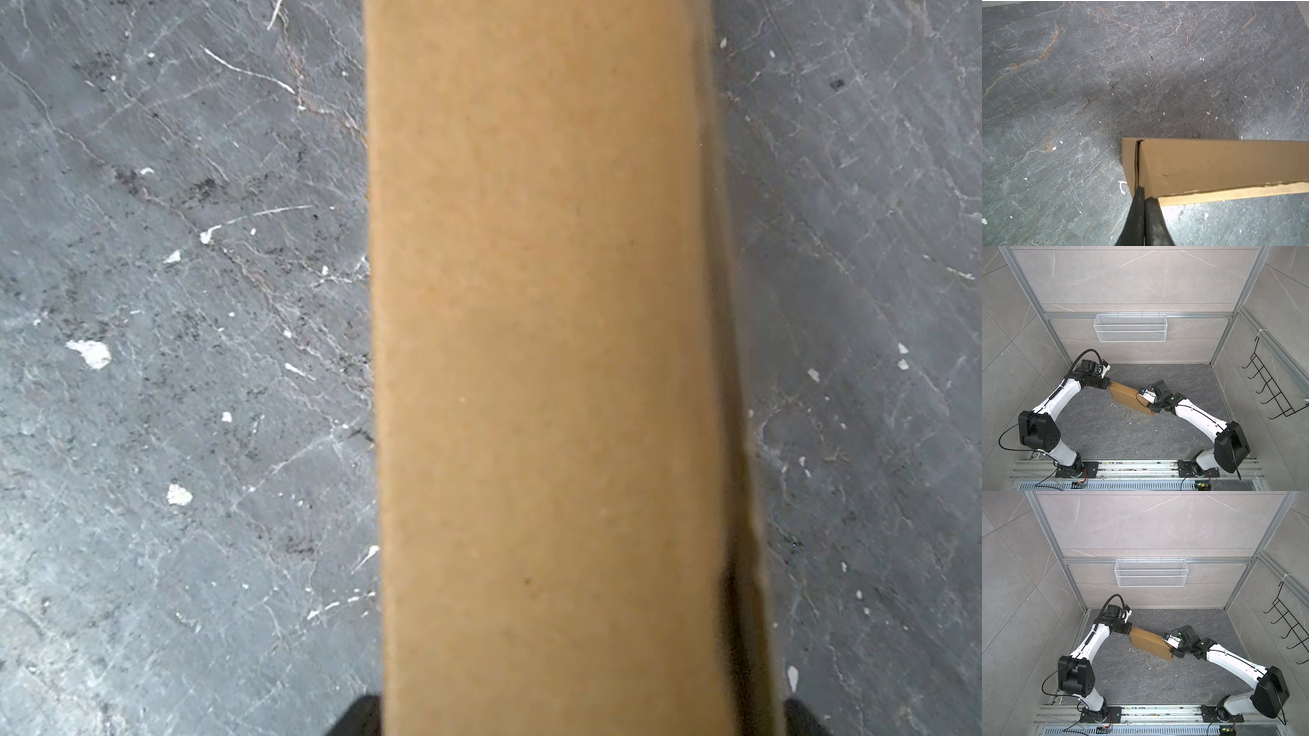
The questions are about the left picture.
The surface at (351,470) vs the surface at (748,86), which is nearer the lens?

the surface at (351,470)

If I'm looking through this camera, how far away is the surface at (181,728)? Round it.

~22 centimeters

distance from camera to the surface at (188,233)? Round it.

~24 centimeters

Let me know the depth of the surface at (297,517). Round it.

~23 centimeters

